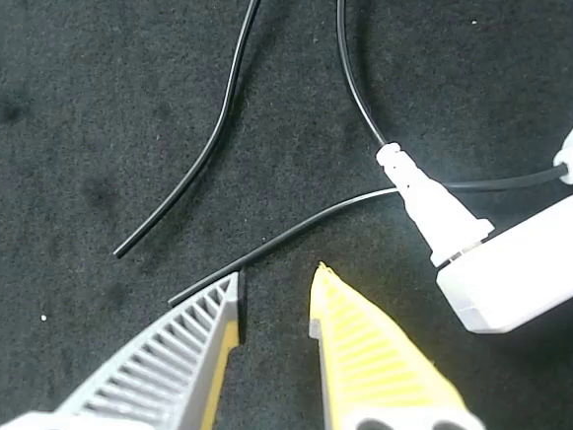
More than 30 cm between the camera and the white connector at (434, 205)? No
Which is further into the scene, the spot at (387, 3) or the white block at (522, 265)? The spot at (387, 3)
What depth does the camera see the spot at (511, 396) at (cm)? Roughly 13.5 cm
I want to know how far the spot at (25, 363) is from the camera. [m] Roughly 0.163 m
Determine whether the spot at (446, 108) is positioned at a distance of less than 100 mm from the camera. No
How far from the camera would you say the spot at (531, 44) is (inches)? Roughly 6.3 in
